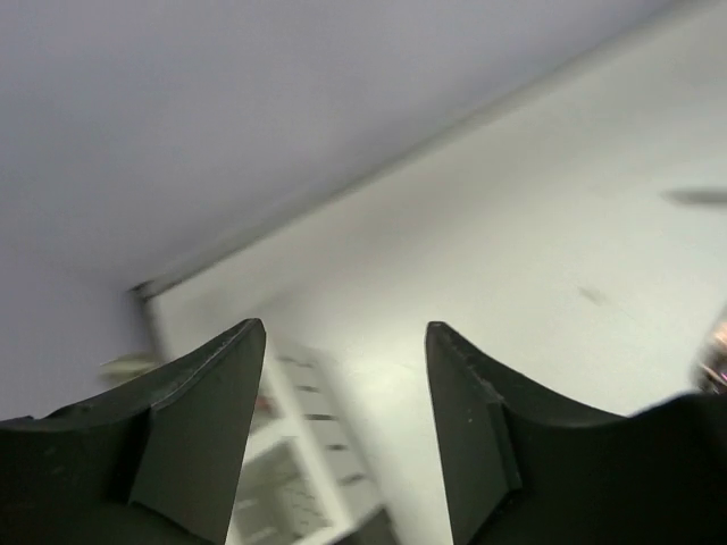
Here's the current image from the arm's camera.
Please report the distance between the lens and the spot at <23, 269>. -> It's roughly 49.1 cm from the lens.
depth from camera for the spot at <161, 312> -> The camera is 58.9 cm from the spot at <161, 312>.
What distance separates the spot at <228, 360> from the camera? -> Close to 11.4 cm.
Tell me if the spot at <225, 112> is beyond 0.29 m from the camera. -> Yes.
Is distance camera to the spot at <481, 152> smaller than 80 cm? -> Yes.
